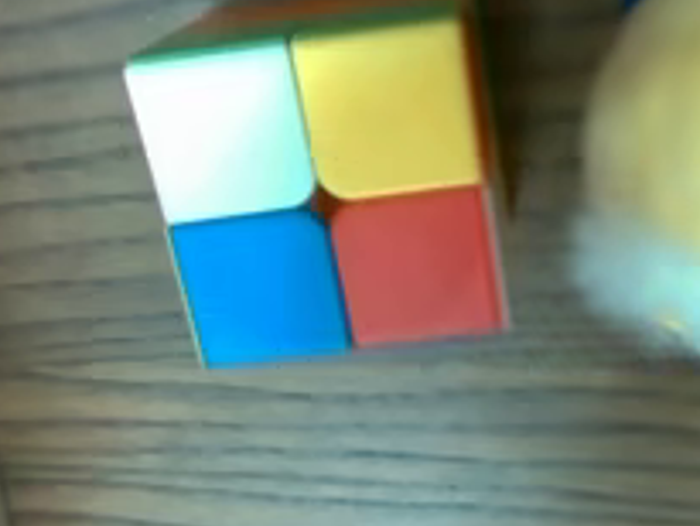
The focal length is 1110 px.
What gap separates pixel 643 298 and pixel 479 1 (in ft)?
0.28

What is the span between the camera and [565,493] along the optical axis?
238 mm

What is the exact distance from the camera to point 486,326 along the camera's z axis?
172 mm

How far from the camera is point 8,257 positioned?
23.6 cm

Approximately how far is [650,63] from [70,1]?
0.397 ft

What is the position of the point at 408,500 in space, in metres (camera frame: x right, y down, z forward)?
(0.014, 0.053, 0.244)

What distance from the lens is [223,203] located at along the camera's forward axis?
0.560 ft

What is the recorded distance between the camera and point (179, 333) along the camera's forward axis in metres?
0.24

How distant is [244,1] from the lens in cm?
21.1

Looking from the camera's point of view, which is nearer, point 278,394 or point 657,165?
point 657,165

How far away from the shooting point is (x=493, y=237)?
0.17 metres

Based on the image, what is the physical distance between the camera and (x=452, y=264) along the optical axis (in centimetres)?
16.9

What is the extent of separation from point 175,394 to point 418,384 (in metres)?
0.05

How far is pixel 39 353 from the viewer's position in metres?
0.24

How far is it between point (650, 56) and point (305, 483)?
14.1 centimetres

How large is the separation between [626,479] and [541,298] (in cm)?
4.7

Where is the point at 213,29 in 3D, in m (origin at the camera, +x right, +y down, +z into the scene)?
(-0.021, -0.037, 0.186)

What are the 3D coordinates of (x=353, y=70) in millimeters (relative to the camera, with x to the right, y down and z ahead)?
(1, -27, 161)
